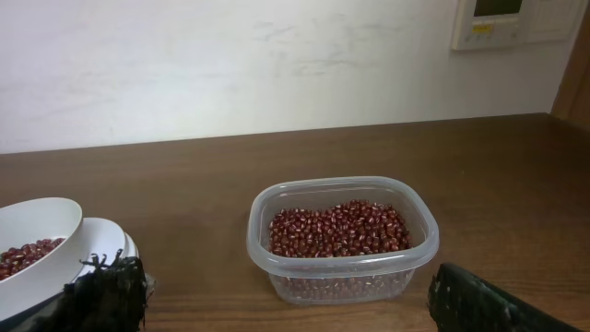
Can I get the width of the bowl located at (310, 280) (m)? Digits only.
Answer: 0.16
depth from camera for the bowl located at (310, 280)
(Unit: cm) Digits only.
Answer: 24
